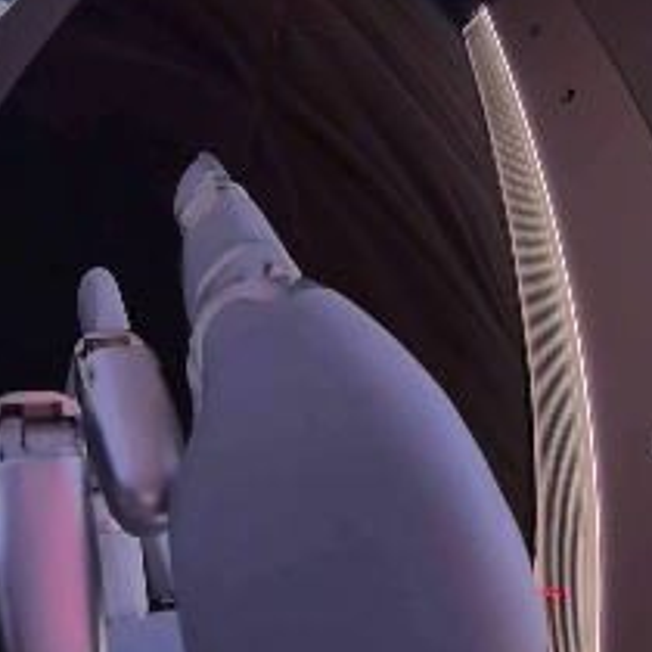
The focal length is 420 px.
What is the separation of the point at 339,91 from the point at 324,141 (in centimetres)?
24.8

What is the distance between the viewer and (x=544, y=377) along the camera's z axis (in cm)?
146.0

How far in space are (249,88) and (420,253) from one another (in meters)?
0.581

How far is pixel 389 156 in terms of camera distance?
49.33 inches

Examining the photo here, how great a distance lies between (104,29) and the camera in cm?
65.9

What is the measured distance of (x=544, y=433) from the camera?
135.8cm

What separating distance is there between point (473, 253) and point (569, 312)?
439mm

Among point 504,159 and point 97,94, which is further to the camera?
point 504,159

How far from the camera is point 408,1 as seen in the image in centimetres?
225.6

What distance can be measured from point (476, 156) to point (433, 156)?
54.7 centimetres

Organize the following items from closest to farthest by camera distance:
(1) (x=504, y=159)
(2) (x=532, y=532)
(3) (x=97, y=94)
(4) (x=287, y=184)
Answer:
(3) (x=97, y=94)
(4) (x=287, y=184)
(2) (x=532, y=532)
(1) (x=504, y=159)

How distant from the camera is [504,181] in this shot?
2.059m

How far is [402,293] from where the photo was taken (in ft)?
3.420

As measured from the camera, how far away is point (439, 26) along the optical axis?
2533 mm

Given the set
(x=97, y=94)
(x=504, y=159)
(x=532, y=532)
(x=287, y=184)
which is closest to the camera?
(x=97, y=94)

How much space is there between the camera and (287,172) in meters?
0.883

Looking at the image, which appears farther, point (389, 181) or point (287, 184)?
point (389, 181)

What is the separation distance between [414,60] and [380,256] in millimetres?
1199

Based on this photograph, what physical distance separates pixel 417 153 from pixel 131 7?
0.985 meters

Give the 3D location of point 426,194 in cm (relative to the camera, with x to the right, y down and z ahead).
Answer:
(33.6, -34.1, 135.5)

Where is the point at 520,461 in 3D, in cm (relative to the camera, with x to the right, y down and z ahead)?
(62.8, 32.5, 126.4)

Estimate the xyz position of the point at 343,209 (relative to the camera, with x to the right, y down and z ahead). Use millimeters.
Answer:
(44, -218, 984)

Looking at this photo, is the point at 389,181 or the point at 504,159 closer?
the point at 389,181
